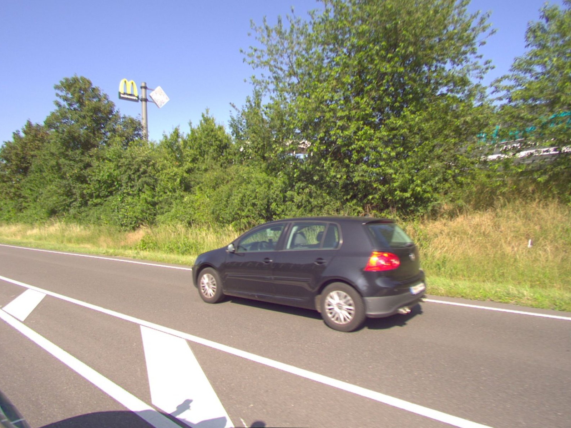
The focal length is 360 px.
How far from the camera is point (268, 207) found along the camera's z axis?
48.2 ft

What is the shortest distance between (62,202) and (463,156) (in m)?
26.6

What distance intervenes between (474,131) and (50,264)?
14904 mm

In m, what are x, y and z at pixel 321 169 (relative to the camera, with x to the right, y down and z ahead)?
(1.40, -1.67, 13.96)

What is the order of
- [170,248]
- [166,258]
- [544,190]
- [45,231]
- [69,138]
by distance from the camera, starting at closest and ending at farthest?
[544,190], [166,258], [170,248], [69,138], [45,231]

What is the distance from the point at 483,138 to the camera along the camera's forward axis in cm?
1179

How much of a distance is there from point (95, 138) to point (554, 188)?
2696 centimetres

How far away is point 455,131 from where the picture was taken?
1109 centimetres

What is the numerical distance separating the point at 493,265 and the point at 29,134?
42465mm

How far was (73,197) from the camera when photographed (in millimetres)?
24519

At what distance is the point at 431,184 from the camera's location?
37.4 feet

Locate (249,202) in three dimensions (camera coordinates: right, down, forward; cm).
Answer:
(-155, -48, 1541)

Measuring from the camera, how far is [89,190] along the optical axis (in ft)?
74.0

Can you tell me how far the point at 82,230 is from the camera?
23745mm

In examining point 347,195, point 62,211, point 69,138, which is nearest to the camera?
point 347,195

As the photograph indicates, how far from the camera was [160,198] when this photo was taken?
19958 mm

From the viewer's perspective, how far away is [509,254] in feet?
11.9

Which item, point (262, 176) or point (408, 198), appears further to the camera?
point (262, 176)

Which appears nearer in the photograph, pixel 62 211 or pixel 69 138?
pixel 69 138

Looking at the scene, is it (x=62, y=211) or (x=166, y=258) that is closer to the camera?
(x=166, y=258)

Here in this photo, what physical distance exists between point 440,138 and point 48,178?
30.4 m

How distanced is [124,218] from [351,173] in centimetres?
1446

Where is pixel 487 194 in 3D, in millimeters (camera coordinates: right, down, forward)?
(6444, -618, 11660)
